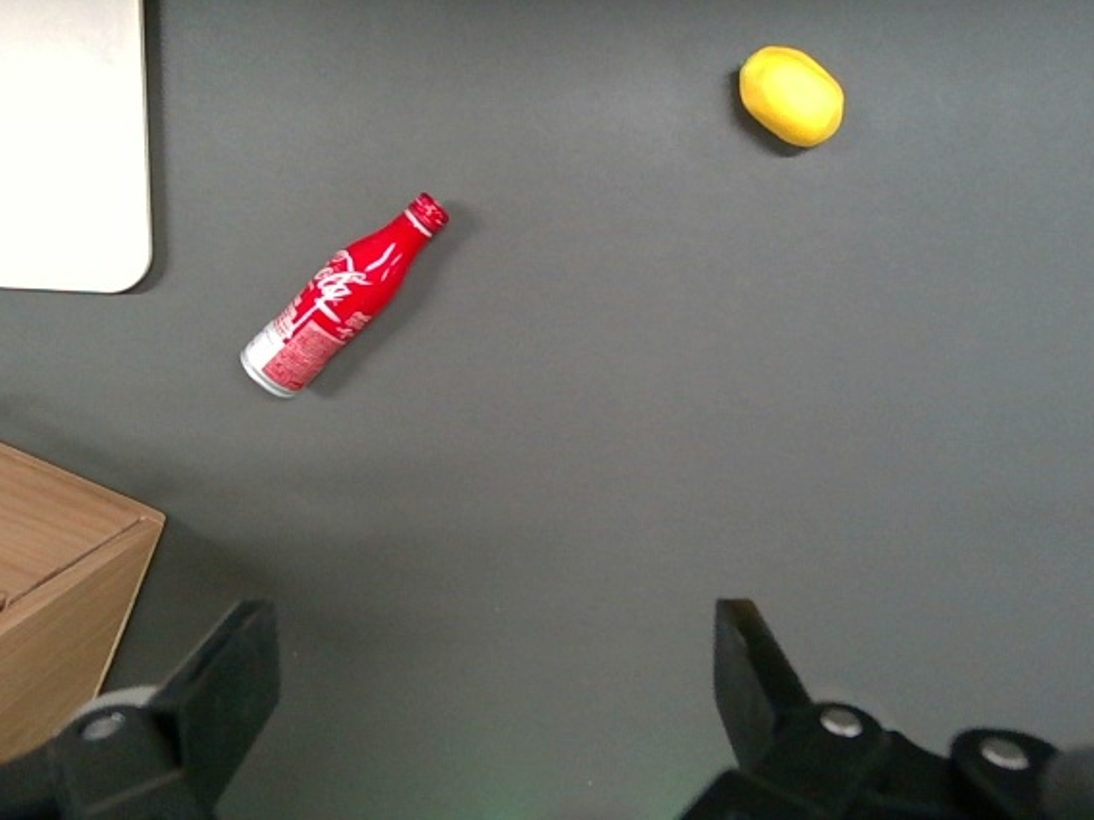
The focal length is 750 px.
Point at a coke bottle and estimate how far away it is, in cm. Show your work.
Pixel: (361, 280)
Endpoints: (259, 381), (436, 204)
Size in the image = sqrt((436 - 259)^2 + (381 - 204)^2) = 250 px
Actual size ≈ 18.9 cm
Depth = focal length * actual size / size in the image = 750 * 18.9 / 250 = 56.7 cm
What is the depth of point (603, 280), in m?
0.573
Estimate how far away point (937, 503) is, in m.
0.600
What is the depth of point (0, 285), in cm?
58.0
